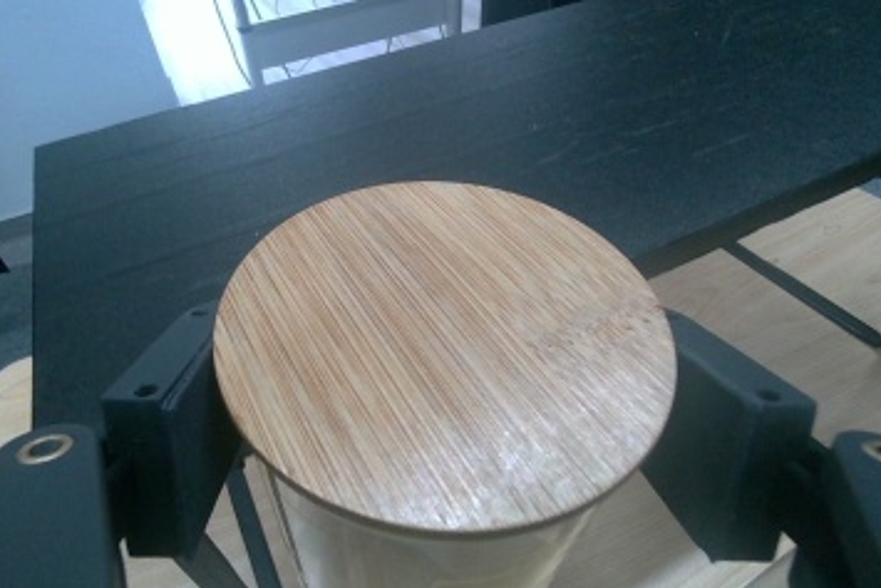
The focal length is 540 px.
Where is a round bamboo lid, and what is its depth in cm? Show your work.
Pixel: (445, 346)
Opposite edges: (214, 358), (673, 358)
Size in the image = 673 - 214 = 459 px
True size ≈ 5.5 cm
Distance = focal length * true size / size in the image = 540 * 5.5 / 459 = 6.5 cm
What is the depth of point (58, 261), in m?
0.194
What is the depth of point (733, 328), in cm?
41.8
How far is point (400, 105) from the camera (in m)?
0.259
